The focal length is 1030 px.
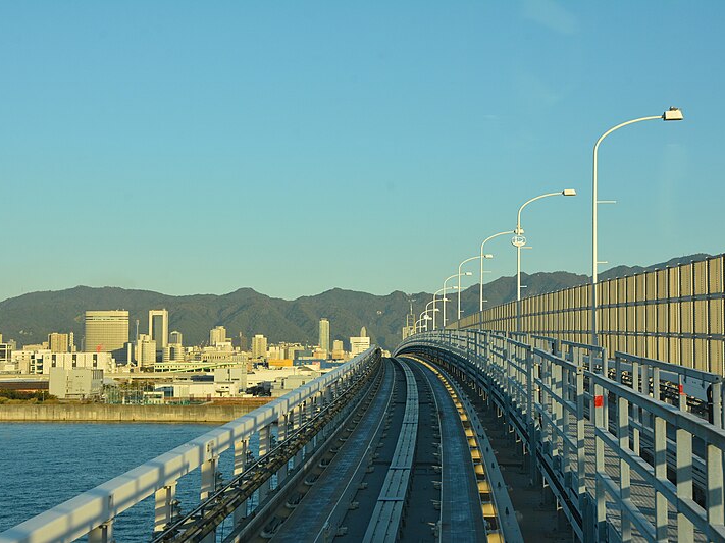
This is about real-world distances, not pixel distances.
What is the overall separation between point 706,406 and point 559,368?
196 inches

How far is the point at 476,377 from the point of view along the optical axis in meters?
40.9

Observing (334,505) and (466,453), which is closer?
(334,505)

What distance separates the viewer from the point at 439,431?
30173mm

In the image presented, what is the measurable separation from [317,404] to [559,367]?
12420mm

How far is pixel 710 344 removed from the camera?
24135 mm

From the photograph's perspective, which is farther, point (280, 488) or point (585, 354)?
point (585, 354)

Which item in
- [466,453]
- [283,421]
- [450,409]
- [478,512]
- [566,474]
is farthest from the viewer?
[450,409]

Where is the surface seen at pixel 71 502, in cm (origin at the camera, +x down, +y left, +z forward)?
(182, 228, 809)

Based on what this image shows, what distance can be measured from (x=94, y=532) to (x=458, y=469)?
14.2m

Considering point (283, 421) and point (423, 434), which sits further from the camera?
point (423, 434)

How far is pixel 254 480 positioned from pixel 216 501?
7.57ft

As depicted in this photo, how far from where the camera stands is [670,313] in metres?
28.1

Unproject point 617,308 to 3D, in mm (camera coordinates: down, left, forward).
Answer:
(1269, -8808, 35538)

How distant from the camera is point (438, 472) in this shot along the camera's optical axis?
21818 mm

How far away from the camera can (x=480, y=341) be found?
40.7m

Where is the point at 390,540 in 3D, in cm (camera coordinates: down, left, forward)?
(366, -37, 1400)

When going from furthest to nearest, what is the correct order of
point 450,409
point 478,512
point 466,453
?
point 450,409 > point 466,453 > point 478,512

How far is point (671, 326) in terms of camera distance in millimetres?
28024

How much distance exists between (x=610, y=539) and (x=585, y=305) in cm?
3377

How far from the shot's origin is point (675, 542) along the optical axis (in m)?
9.27

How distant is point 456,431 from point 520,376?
7.07 metres

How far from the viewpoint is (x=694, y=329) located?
84.2ft
